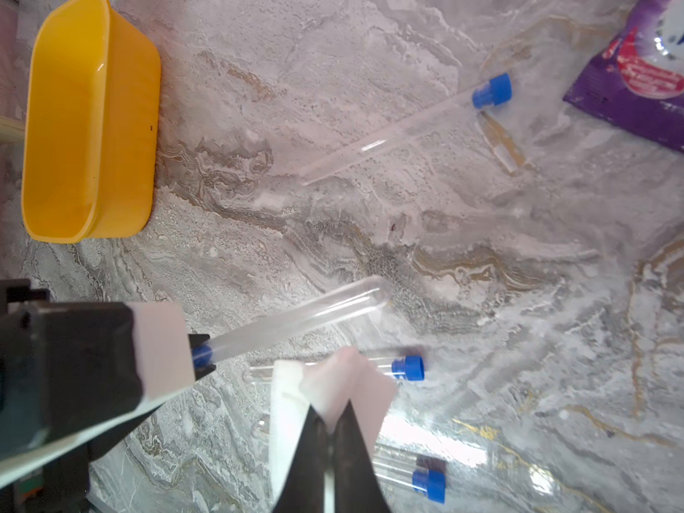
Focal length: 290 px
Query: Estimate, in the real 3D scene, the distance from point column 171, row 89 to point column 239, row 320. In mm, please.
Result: Around 263 mm.
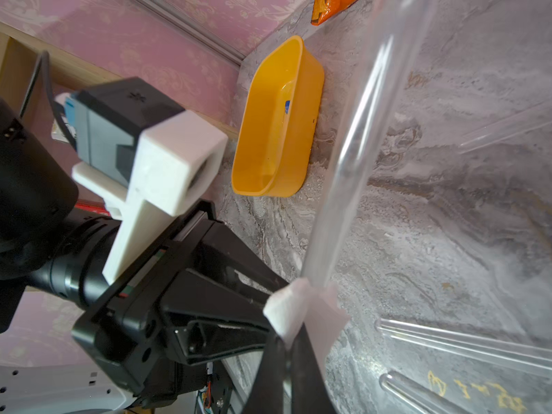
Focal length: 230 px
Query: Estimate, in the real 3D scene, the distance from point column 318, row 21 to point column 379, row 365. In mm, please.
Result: Around 457 mm.
